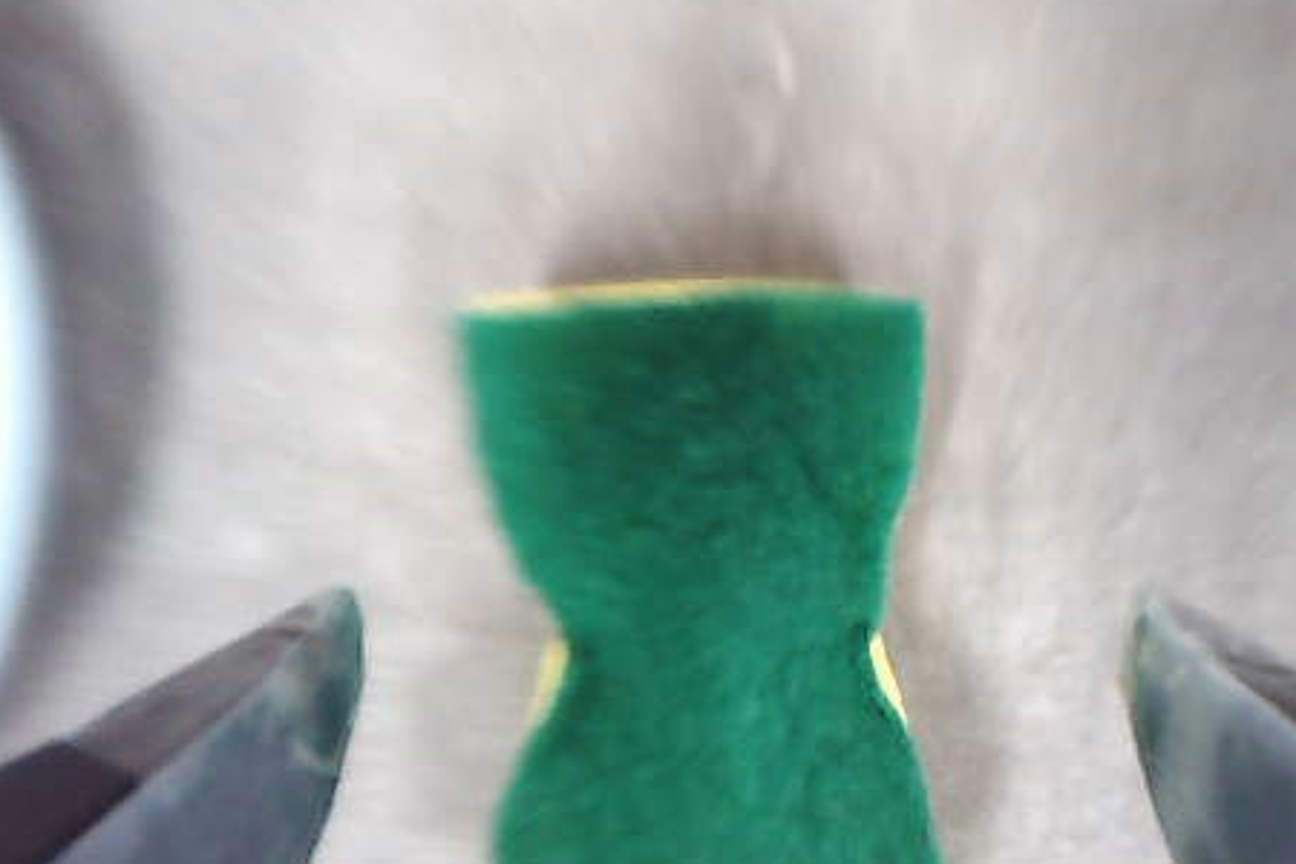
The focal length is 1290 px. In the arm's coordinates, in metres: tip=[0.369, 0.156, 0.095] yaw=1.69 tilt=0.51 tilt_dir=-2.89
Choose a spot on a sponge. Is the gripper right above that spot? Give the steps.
Sponge: pixel (704, 617)
Spot straight below the gripper: (764, 603)
Gap right in the picture ≈ -0.008 m
Gap up in the picture ≈ -0.002 m
Picture right, in the arm's axes = (cos(yaw), sin(yaw)) = (cos(1.69), sin(1.69)) = (-0.119, 0.993)
Picture up, in the arm's axes = (-sin(yaw), cos(yaw)) = (-0.993, -0.119)
Move = gap right × picture right + gap up × picture up = -0.008 × (-0.119, 0.993) + (-0.002) × (-0.993, -0.119) = (0.003, -0.008) m
New position = tip + move = (0.369, 0.156) + (0.003, -0.008) = (0.372, 0.148) m
Distance to move = √(0.003² + (-0.008)²) = 0.009 m
Lined up (within 0.02 m)? 0.009 < 0.02, so yes
